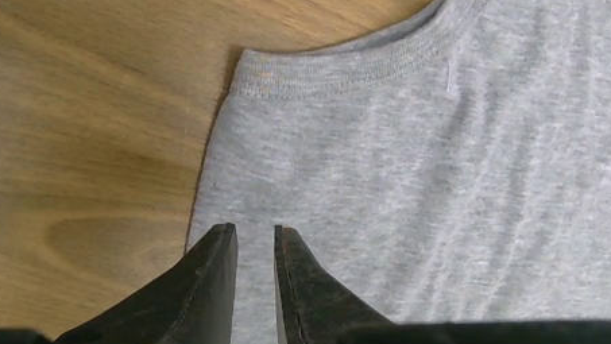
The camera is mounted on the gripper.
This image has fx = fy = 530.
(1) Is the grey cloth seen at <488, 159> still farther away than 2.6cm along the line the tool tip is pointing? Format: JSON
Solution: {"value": true}
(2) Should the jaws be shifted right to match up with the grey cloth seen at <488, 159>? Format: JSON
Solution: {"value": true}
